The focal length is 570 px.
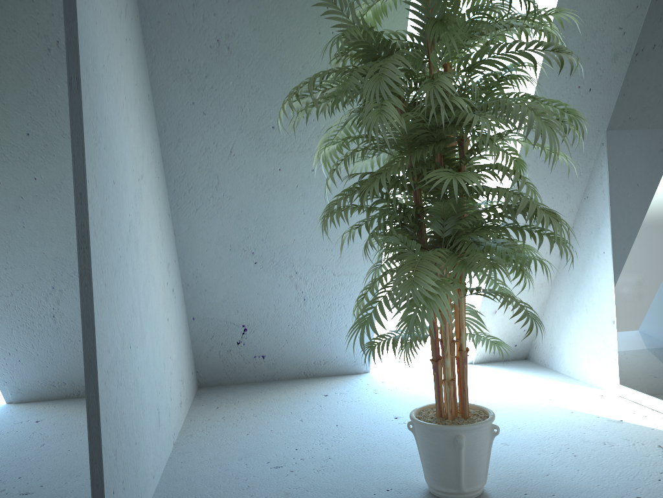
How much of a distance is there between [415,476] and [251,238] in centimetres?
149

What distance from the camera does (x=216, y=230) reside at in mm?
2978

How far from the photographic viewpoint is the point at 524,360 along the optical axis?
12.9ft

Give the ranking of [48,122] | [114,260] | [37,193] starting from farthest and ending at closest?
[114,260], [48,122], [37,193]

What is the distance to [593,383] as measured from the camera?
318 cm

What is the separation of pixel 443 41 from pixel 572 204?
5.72ft

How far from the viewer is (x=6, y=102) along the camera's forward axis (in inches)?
40.4

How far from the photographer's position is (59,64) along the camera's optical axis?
4.37ft

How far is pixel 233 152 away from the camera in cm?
273

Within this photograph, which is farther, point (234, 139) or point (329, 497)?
point (234, 139)

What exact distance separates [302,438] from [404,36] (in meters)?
1.73

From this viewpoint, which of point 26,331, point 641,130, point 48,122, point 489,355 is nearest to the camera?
point 26,331

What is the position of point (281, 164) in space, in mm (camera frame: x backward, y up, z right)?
(-2804, 413, -242)

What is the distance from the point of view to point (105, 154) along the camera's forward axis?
5.42ft

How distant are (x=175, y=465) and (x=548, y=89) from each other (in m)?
2.39

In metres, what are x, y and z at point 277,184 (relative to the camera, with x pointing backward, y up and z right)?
(-2.87, 0.32, -0.27)

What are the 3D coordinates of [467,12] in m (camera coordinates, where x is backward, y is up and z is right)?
(-1.76, 0.72, 0.42)

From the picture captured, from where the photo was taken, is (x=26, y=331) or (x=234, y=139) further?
(x=234, y=139)

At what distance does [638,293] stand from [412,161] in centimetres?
165

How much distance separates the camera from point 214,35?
94.5 inches

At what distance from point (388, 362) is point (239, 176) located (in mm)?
1832

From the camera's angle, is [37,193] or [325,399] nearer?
[37,193]

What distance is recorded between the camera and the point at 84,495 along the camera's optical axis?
1.34m
